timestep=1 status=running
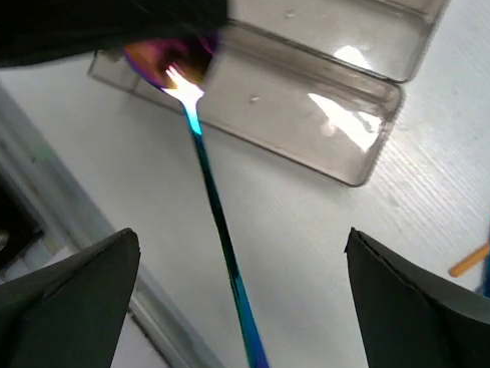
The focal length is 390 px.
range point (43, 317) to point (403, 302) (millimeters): 81
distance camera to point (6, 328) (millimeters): 72
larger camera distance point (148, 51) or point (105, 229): point (105, 229)
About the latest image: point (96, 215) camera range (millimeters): 382
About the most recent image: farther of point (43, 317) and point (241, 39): point (241, 39)
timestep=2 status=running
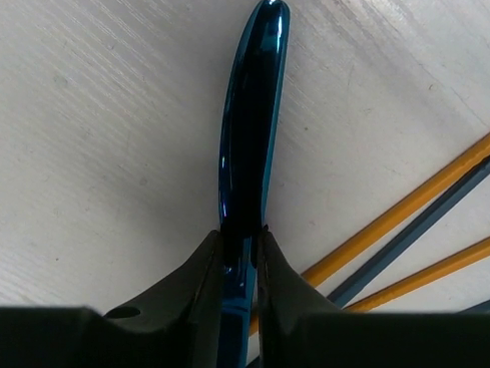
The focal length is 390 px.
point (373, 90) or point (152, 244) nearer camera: point (373, 90)
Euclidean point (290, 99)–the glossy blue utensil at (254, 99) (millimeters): 13
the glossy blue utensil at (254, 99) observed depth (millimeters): 119
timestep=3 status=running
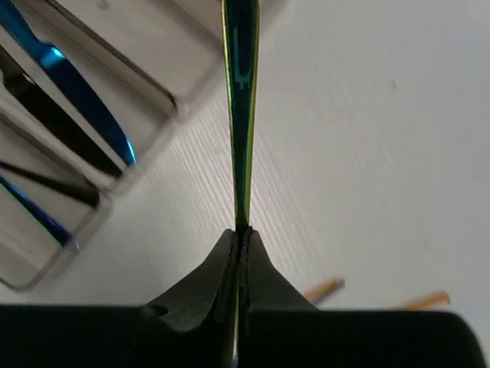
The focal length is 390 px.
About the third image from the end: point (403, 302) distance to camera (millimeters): 91
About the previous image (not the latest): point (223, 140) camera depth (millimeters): 127
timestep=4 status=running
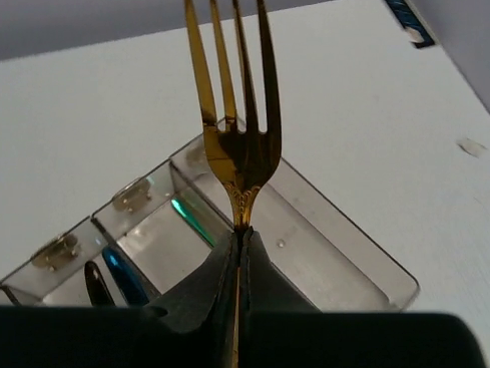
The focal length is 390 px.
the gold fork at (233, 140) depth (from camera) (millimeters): 132
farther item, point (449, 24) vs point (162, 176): point (449, 24)
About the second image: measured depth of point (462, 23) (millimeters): 111
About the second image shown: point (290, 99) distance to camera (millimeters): 124
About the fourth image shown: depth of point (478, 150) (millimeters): 445
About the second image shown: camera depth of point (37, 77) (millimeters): 125
